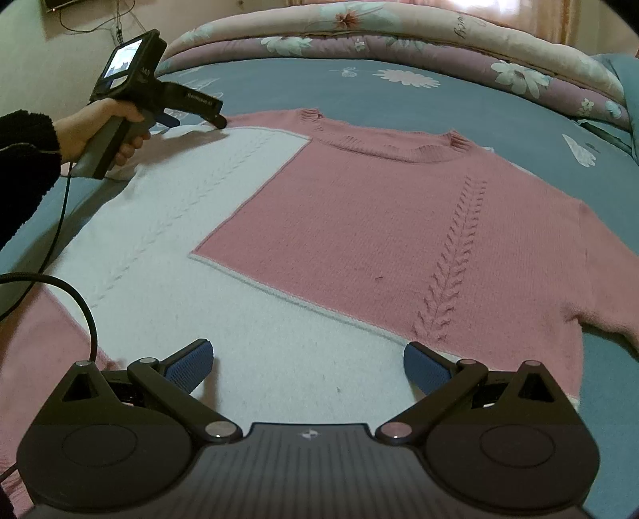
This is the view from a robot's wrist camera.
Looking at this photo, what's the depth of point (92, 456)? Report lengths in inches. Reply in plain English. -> Estimated at 1.5 in.
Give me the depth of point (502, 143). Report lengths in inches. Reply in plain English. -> Point (502, 143) sits about 12.4 in away.
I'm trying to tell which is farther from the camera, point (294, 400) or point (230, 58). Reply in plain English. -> Point (230, 58) is more distant.
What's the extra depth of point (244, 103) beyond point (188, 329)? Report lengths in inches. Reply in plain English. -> About 11.1 in further away.
